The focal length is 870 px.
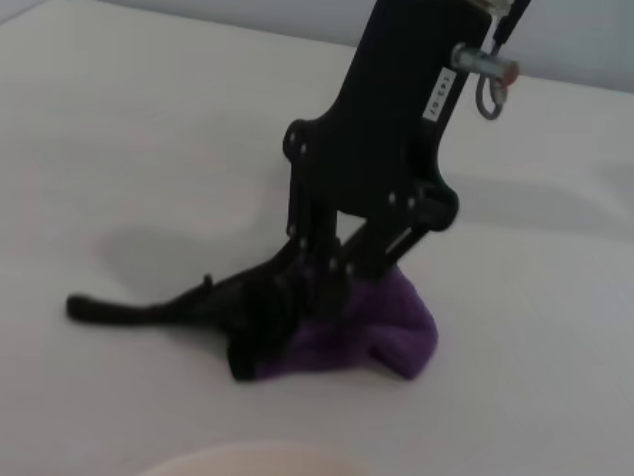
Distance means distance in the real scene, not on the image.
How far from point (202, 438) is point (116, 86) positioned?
14.69 inches

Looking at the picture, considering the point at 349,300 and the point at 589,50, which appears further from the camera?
the point at 589,50

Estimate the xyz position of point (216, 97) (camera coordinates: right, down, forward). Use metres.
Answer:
(-0.076, -0.105, 0.654)

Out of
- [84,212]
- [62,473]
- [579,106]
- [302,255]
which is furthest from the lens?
[579,106]

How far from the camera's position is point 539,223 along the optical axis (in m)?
0.543

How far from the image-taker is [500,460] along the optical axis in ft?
1.172

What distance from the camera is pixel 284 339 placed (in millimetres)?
396

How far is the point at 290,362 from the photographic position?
393mm

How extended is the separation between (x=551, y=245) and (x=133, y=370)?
26.8 cm

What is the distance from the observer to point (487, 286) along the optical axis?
47.2 cm

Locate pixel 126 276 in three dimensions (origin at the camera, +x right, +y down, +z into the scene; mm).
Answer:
(-96, 19, 438)

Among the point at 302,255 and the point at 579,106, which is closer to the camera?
the point at 302,255

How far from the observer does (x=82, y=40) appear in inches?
28.44

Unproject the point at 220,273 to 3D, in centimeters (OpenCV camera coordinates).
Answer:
(-5.0, 1.9, 45.0)

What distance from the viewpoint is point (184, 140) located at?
22.94 inches

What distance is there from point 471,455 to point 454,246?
0.170m

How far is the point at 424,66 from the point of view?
0.346 meters

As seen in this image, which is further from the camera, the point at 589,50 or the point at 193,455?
the point at 589,50

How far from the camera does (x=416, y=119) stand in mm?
351

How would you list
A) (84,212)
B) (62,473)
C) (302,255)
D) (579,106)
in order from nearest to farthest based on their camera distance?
1. (62,473)
2. (302,255)
3. (84,212)
4. (579,106)

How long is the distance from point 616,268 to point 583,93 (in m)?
0.297

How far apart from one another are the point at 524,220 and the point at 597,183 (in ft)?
0.300

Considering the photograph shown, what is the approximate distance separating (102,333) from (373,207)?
0.453ft
